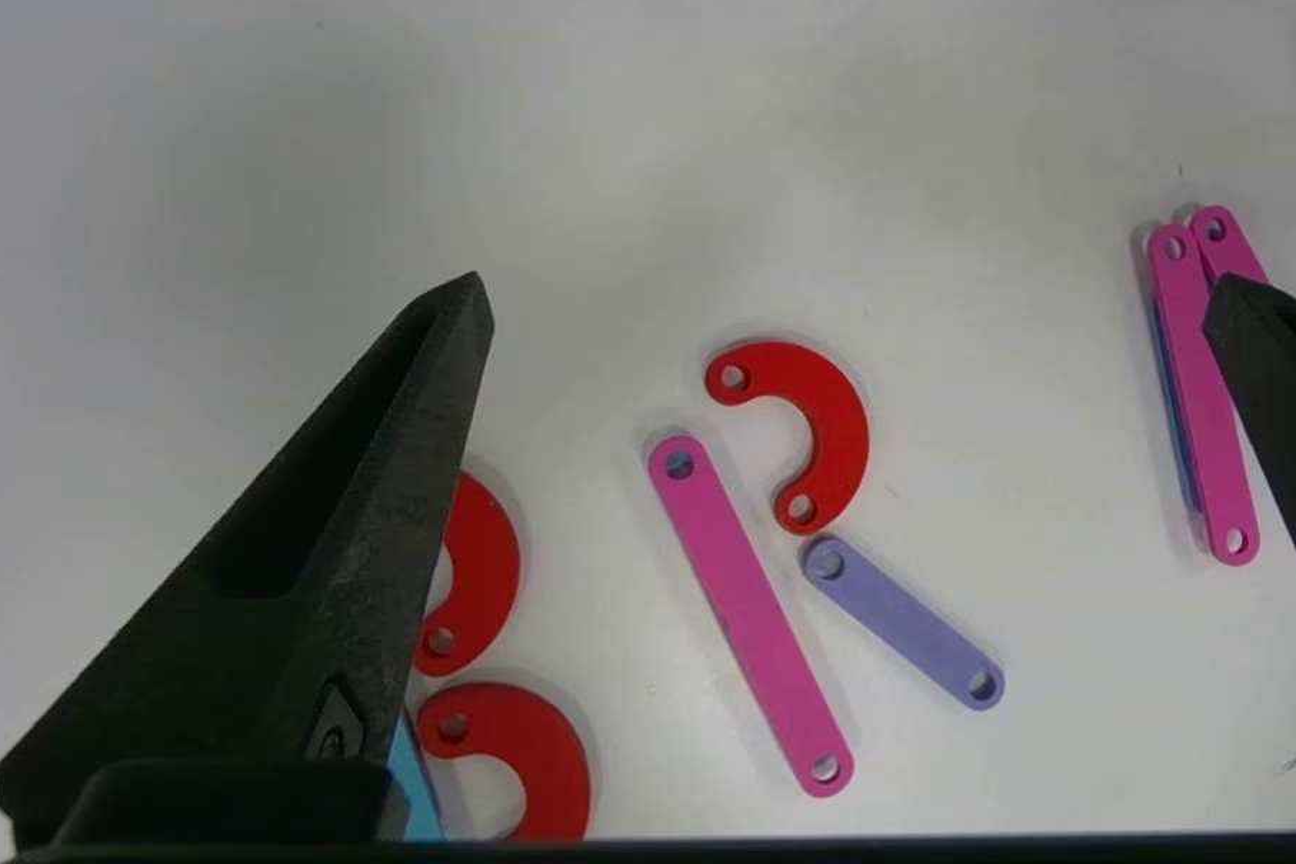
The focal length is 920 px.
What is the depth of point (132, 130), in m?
0.29
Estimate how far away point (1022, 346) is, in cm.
34.3
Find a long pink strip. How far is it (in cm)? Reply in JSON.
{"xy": [1176, 269], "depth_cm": 34.7}
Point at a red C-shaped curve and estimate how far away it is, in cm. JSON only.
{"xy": [765, 369], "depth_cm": 31.9}
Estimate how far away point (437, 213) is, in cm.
30.5
